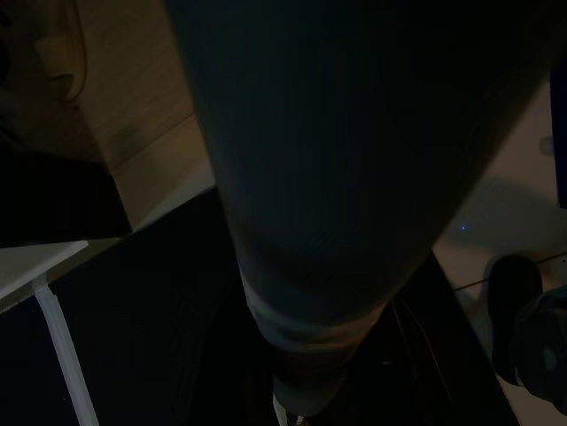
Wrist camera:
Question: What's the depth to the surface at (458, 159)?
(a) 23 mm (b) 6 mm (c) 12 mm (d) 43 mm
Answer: d

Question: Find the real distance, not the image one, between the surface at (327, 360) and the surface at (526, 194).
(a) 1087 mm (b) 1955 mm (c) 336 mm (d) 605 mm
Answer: d

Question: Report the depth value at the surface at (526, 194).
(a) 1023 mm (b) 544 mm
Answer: b

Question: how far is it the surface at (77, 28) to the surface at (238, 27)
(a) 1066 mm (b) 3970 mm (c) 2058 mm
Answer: a

